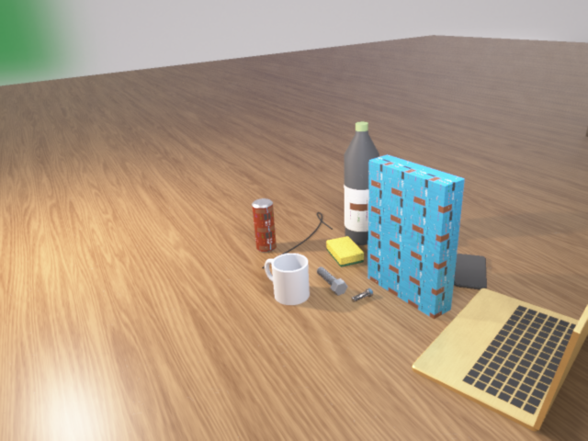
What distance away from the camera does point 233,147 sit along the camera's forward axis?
212.4 centimetres

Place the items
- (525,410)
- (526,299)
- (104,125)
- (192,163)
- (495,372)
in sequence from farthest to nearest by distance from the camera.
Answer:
(104,125)
(192,163)
(526,299)
(495,372)
(525,410)

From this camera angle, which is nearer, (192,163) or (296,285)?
(296,285)

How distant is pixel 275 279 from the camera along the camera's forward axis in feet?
3.30

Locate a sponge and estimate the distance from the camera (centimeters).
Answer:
(344, 251), 115.4 centimeters

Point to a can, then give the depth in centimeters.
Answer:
(264, 225), 118.9 centimeters

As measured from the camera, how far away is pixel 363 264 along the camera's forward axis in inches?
45.21

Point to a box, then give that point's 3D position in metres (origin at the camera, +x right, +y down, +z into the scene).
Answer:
(413, 231), at (0.233, 0.022, 0.917)

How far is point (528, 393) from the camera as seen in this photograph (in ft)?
2.44

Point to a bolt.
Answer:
(333, 283)

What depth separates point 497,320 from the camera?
909mm

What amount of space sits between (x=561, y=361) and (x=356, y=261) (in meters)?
0.57

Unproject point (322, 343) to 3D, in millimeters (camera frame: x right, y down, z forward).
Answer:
(53, 233, 896)

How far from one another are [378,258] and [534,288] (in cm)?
33.8

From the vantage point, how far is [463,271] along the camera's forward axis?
1078 mm

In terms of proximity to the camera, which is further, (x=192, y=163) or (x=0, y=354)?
(x=192, y=163)

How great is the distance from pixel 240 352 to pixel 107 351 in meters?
0.26

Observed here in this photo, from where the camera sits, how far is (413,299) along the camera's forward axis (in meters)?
0.97

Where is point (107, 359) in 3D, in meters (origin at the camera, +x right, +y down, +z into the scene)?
(-0.350, 0.262, 0.889)

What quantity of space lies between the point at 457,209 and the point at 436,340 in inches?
9.54

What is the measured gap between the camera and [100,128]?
2.62m
